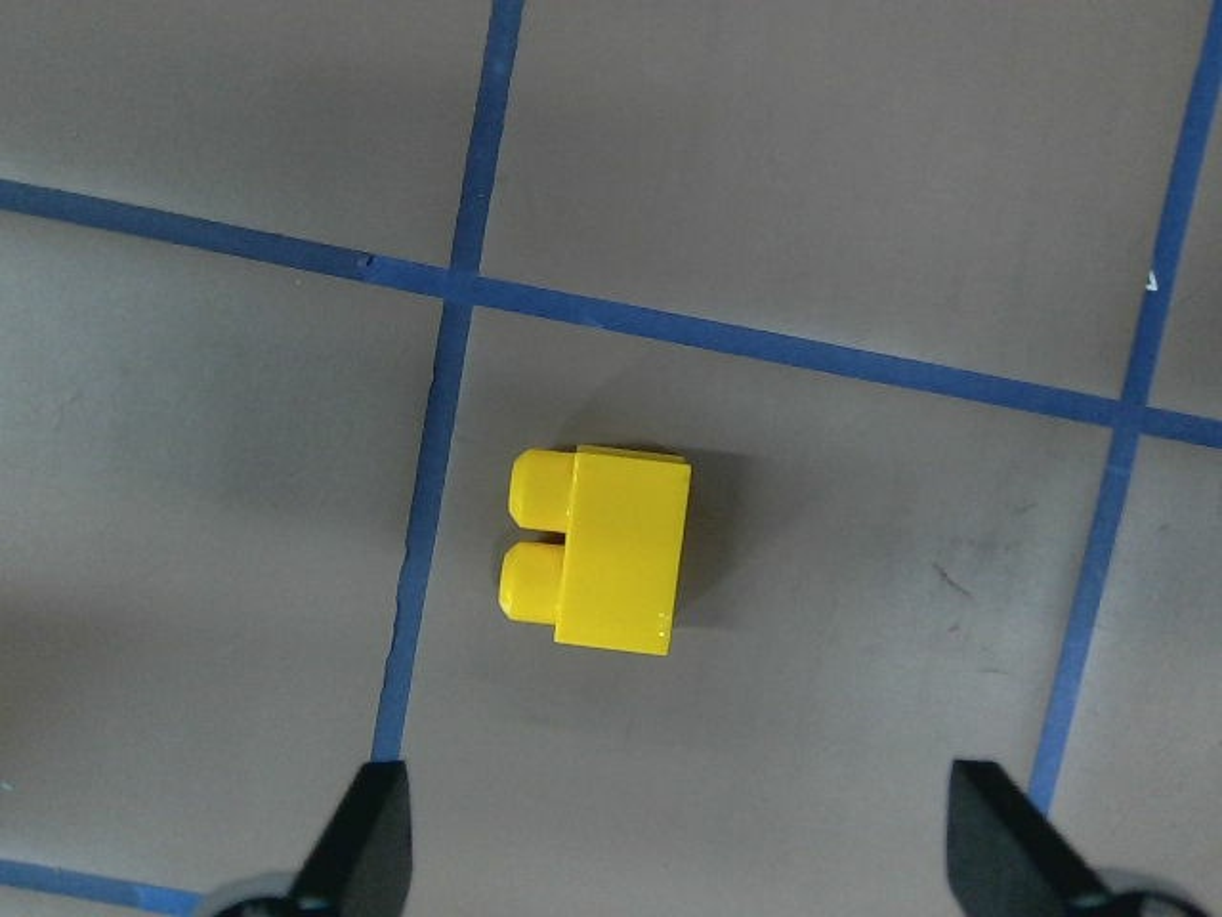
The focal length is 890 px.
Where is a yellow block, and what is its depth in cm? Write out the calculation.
Position in the image: (604, 583)
Edges: (581, 644), (604, 448)
Apparent size = √((604 − 581)² + (644 − 448)²) = 197 px
Physical size ≈ 6.3 cm
Distance from the camera = focal length × physical size ÷ apparent size = 890 × 6.3 ÷ 197 = 28.5 cm
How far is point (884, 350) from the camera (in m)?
0.31
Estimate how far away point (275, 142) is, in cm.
29.4
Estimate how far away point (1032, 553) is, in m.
0.32
